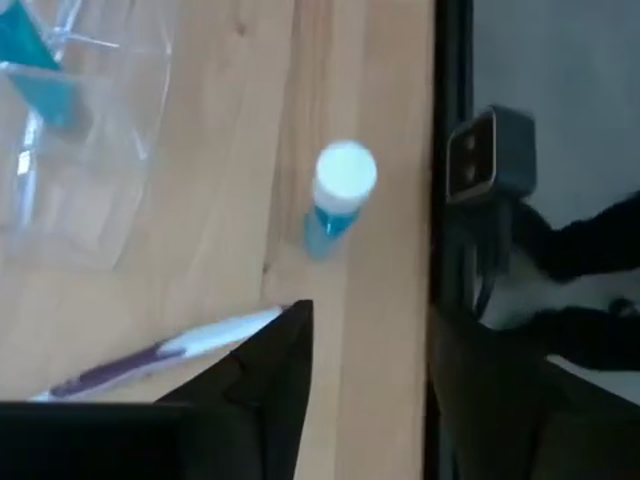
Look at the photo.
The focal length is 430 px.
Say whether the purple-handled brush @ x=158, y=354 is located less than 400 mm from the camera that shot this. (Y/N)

Y

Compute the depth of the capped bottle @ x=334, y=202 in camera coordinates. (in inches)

6.7

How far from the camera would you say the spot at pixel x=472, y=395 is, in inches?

3.1

